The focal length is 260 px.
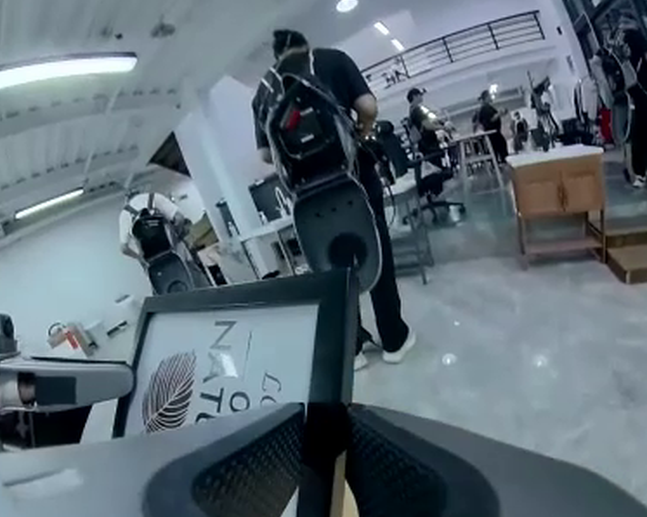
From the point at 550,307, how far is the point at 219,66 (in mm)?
3792

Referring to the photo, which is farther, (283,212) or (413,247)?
(283,212)

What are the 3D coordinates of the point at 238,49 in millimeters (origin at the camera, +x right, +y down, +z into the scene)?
(-920, -2276, 2410)

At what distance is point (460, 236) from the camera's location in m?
2.132

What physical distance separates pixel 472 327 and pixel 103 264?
635.2 cm

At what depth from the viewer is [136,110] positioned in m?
2.669

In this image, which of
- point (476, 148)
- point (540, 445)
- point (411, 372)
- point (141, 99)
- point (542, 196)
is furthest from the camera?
point (476, 148)

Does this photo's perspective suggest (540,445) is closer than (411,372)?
Yes

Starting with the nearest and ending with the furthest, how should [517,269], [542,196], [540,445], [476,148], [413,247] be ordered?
[540,445], [542,196], [517,269], [413,247], [476,148]

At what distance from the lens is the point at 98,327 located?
4.269 metres

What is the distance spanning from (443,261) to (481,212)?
629 millimetres

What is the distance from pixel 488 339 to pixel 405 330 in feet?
1.493

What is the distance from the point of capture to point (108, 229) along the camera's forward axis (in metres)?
4.768

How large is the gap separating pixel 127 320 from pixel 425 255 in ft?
19.183

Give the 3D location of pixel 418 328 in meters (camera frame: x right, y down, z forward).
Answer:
(0.595, 0.432, 1.534)

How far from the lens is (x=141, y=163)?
4256mm

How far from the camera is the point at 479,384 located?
97.4 cm

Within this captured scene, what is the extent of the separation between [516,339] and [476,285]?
0.655m

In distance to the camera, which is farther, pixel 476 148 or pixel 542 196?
pixel 476 148

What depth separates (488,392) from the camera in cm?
91.4

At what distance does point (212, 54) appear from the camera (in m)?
2.496

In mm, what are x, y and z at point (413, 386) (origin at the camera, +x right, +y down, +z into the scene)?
(433, 607, 1128)

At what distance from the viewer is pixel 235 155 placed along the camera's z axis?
3.375 meters
